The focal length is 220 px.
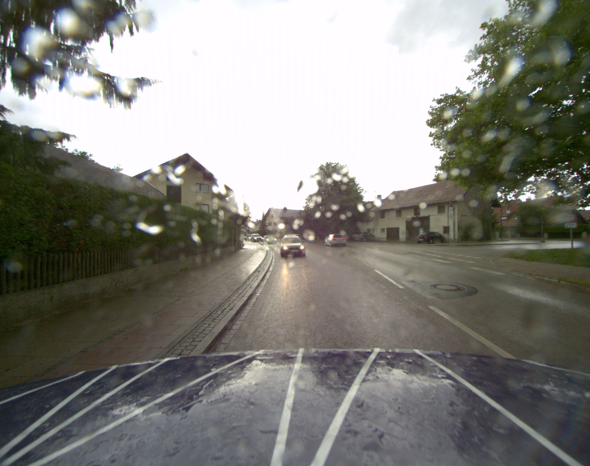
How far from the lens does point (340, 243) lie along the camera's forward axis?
23.5m

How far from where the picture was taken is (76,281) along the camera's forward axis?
4694mm

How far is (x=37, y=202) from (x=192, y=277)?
211 inches

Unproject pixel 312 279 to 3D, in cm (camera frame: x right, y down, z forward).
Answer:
(68, 171, 824)

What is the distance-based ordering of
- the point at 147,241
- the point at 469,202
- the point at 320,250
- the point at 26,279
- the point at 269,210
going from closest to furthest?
1. the point at 26,279
2. the point at 147,241
3. the point at 320,250
4. the point at 469,202
5. the point at 269,210

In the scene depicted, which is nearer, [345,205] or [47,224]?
[47,224]

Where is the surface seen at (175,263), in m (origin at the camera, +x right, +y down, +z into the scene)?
(-4.45, 1.15, 8.51)

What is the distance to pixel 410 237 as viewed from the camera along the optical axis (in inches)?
1287

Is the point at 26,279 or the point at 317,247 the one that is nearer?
the point at 26,279

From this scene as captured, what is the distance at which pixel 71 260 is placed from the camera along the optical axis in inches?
180

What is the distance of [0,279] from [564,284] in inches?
452

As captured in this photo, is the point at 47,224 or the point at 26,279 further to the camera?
the point at 47,224

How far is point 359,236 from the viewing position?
34978 mm

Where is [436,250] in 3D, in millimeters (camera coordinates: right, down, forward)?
(11069, 1356, 17046)

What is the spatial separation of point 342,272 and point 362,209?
3828 centimetres

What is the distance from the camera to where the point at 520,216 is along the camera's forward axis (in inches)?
1533

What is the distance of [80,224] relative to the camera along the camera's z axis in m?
4.76

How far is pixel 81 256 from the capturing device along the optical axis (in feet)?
15.6

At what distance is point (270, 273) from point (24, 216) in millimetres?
7296

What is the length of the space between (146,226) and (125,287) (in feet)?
5.92

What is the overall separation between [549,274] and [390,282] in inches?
204

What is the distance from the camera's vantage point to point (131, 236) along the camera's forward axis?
6186 mm

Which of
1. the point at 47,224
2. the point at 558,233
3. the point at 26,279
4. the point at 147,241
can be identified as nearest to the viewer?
the point at 26,279
